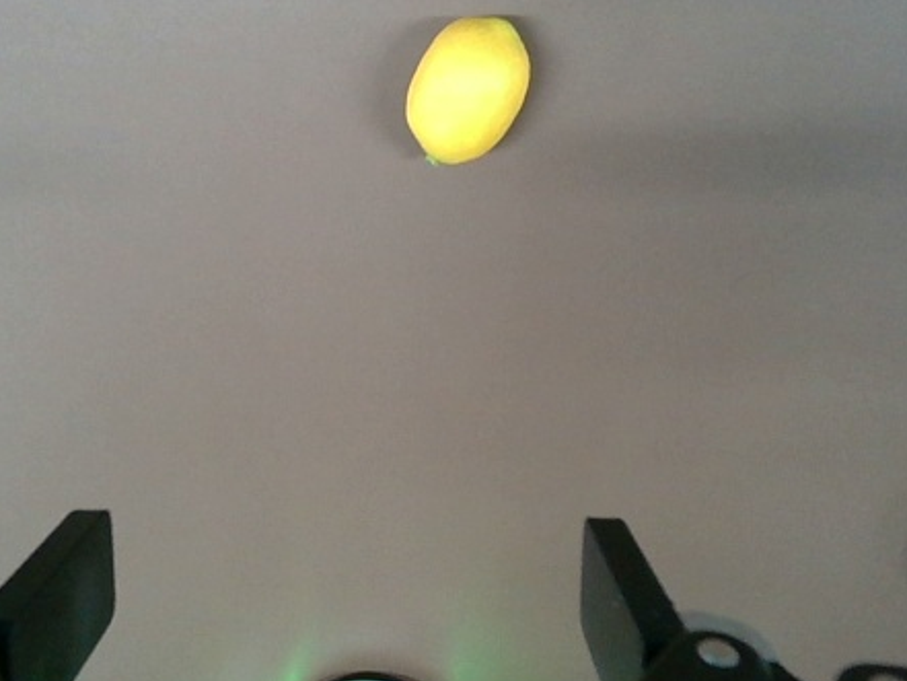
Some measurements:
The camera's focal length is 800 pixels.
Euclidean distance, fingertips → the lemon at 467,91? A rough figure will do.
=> Straight-line range from the fingertips to the lemon at 467,91: 31 cm.
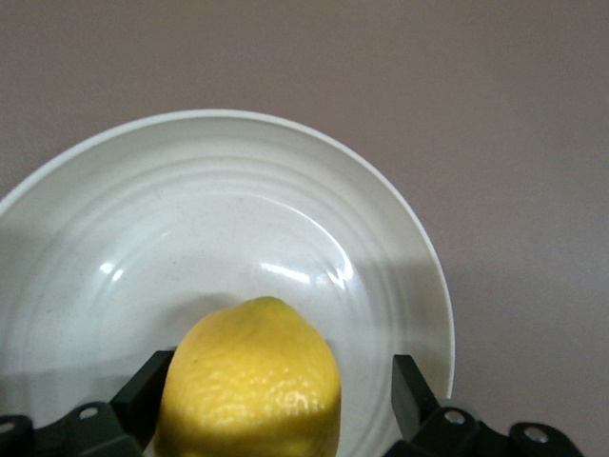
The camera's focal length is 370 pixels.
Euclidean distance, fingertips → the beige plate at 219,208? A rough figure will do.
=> Straight-line range from the fingertips to the beige plate at 219,208: 8 cm.
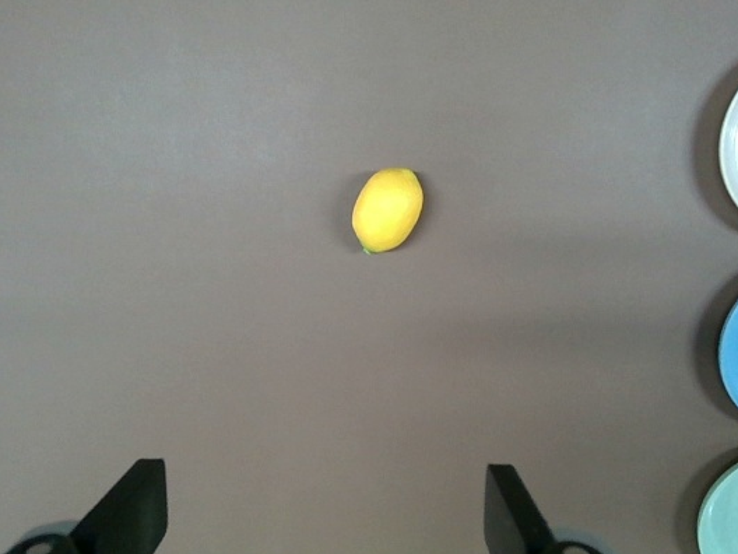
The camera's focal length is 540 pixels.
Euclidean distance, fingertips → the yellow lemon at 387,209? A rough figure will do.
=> Straight-line range from the fingertips to the yellow lemon at 387,209: 38 cm.
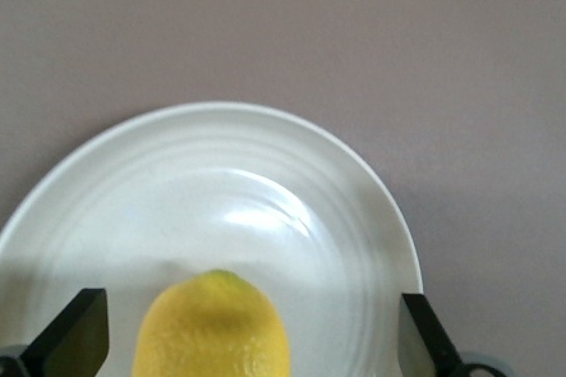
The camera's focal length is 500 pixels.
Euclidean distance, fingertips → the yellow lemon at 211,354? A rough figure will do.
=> Straight-line range from the fingertips to the yellow lemon at 211,354: 2 cm.
